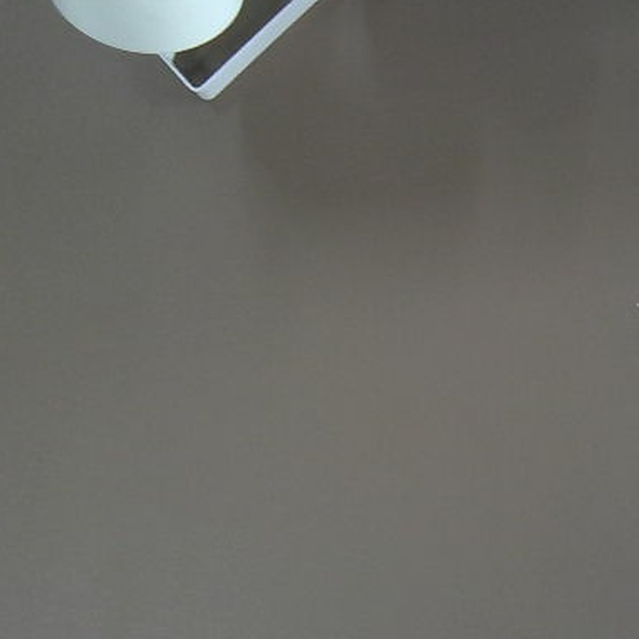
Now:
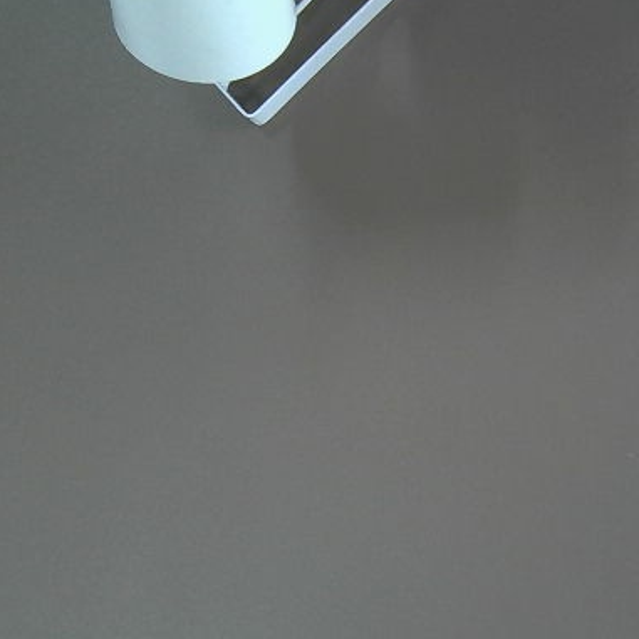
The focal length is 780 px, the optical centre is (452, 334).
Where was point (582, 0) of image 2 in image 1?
out of view
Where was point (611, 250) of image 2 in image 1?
[568, 240]
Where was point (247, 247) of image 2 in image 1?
[192, 228]
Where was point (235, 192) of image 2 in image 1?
[180, 169]
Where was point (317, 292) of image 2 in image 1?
[266, 277]
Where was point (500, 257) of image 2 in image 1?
[456, 244]
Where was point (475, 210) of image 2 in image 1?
[431, 195]
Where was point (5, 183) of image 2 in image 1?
out of view
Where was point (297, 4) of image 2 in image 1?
out of view
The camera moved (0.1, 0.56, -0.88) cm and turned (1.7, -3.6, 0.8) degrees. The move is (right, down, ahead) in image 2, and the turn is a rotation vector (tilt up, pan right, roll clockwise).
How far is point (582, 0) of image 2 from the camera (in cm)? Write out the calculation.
Match in image 1: out of view, so can't triangulate
Estimated depth ~ 39.2 cm
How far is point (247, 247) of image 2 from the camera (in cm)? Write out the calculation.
Match in image 1: (192, 228)
Lens distortion: small
Without the rotation = (192, 228) rotated by (-1.7, 3.6, -0.8) degrees = (245, 256)
Disparity in y = 256 - 247 = 9 px, too small to triangulate
Estimated depth ~ 41.0 cm
